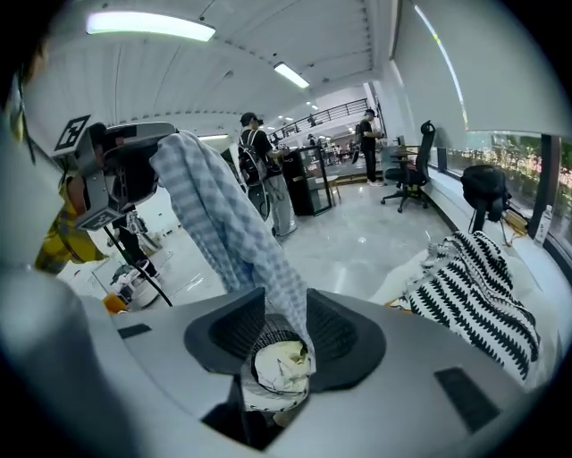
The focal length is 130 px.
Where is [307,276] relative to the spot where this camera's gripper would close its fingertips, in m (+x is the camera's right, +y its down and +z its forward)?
(0.183, 0.373, 0.954)

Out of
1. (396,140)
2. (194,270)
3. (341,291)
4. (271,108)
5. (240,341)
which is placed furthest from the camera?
(271,108)

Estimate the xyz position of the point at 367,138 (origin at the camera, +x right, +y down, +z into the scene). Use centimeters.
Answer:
(158.2, -168.7, 213.0)

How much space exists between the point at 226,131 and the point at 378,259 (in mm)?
5288

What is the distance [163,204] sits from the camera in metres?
4.203

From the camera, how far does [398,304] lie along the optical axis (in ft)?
1.328

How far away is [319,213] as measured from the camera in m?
2.131

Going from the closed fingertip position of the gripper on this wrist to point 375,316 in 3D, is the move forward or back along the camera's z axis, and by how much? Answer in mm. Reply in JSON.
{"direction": "back", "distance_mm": 49}

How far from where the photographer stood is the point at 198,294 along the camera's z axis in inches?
47.09

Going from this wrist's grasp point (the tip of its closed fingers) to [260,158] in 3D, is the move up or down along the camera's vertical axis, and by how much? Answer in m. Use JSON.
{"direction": "up", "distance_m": 0.748}

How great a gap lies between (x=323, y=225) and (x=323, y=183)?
28.57 inches

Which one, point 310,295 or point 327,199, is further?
point 327,199

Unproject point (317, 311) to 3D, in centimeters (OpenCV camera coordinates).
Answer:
(2.3, 6.5, 8.9)

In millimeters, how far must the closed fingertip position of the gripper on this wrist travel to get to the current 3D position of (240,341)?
49

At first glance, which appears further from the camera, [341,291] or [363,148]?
[363,148]

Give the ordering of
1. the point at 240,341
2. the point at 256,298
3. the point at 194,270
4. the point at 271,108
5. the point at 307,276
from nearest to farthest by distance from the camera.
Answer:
the point at 240,341, the point at 256,298, the point at 307,276, the point at 194,270, the point at 271,108

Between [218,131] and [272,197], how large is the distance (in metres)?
3.991

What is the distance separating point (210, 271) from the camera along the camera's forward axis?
5.054 feet

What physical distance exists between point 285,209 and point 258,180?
50.3 cm

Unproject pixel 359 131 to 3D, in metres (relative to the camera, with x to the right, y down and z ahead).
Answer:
(1.466, -1.879, 2.189)

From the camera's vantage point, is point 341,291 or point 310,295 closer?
point 310,295

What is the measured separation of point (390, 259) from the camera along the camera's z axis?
0.906 metres

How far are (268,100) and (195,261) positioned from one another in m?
4.239

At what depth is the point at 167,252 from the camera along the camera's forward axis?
2.765 metres

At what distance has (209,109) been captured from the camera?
2410 millimetres

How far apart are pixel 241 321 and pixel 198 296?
156.7 cm

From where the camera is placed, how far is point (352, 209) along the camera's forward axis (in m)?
1.913
